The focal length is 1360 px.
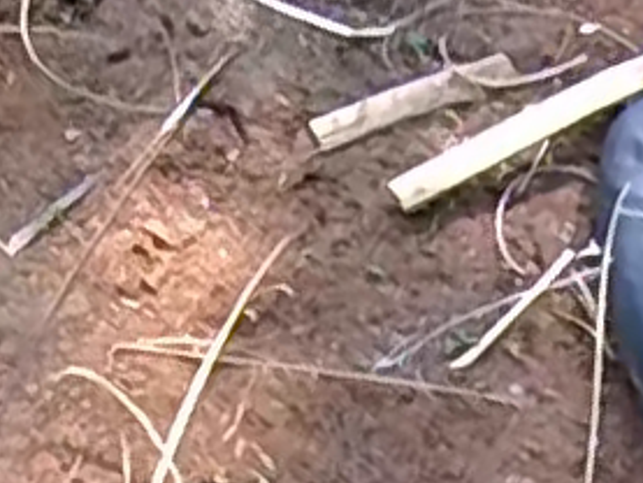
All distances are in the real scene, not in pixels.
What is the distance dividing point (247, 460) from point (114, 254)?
0.537 ft

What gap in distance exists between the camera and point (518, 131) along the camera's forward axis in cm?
88.1

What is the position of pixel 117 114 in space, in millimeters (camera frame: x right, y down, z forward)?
(-136, -84, 912)

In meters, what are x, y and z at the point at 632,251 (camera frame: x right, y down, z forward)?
(0.184, 0.006, 0.809)

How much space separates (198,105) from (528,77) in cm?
22.2

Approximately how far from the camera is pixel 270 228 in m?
0.869

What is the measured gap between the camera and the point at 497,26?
955 mm

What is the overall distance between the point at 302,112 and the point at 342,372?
204 millimetres

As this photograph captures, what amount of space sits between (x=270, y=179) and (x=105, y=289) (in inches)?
5.27

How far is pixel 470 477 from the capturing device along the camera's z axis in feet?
2.520

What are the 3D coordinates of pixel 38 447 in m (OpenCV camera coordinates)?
(-0.163, 0.118, 0.774)

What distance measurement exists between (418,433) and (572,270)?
139mm

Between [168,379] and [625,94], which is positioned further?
[625,94]

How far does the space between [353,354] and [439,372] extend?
0.052m

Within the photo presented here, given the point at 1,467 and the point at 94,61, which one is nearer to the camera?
the point at 1,467

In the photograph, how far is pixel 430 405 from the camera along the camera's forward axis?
2.599 ft

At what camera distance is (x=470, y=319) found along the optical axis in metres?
0.827

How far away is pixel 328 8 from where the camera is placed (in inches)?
38.22

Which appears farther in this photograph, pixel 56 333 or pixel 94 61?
pixel 94 61

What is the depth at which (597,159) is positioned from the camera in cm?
89.5

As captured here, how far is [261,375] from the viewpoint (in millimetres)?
802
